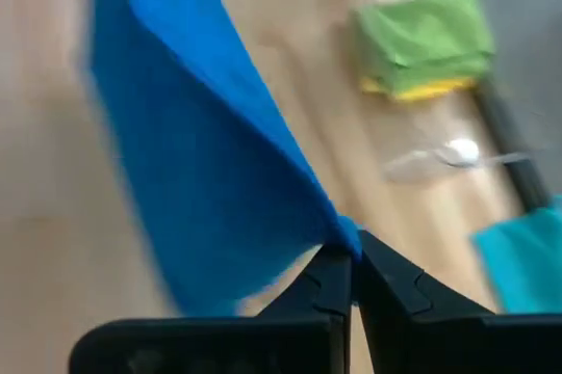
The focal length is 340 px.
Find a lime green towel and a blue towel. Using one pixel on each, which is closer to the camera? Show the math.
Lime green towel: pixel (425, 41), depth ≈ 37.1 cm
Blue towel: pixel (556, 275), depth ≈ 41.7 cm
Comparison: 37.1 < 41.7
Answer: lime green towel
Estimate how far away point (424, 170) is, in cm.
42.3
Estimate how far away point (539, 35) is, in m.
2.014
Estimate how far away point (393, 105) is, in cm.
43.1
